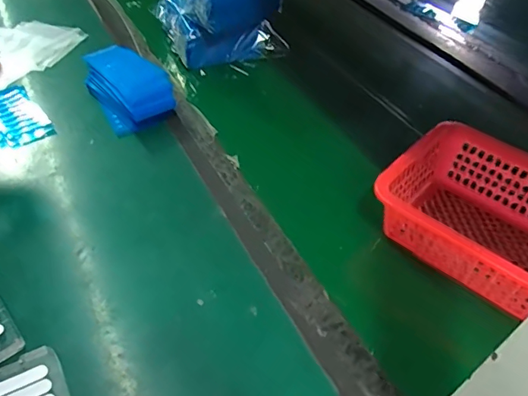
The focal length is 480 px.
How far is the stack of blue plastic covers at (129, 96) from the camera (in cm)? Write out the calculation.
Edges: (109, 46), (149, 126)
Real size ≈ 11.0 cm
Apparent size = √((149 − 109)² + (126 − 46)²) = 89 px
Distance = focal length × real size / apparent size = 480 × 11.0 / 89 = 59.3 cm
